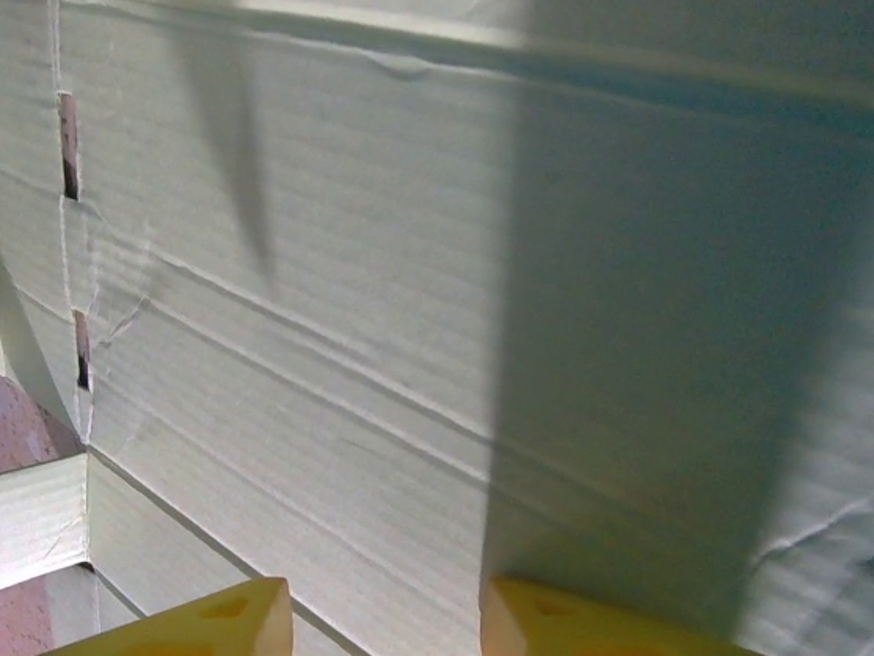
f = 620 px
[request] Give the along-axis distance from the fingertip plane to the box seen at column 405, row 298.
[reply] 0.014 m
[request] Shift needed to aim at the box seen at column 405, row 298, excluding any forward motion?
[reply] right: 0.002 m, then up: 0.044 m
